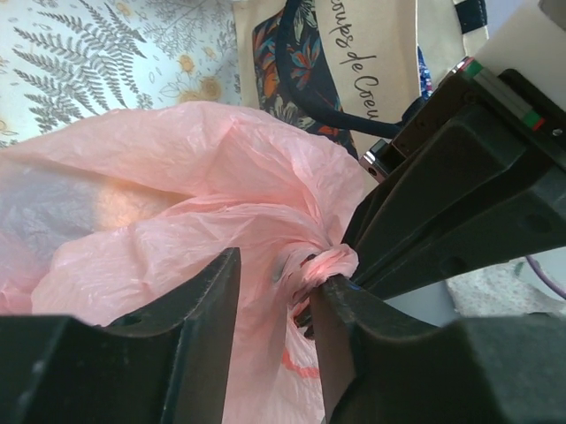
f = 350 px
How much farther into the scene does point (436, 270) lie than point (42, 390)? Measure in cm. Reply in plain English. It's 10.3 cm farther away.
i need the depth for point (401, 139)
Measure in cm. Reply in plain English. It's roughly 14.6 cm from the lens.
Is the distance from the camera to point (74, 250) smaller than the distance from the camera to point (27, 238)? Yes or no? Yes.
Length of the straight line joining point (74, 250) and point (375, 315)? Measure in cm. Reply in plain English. It's about 16.7 cm.
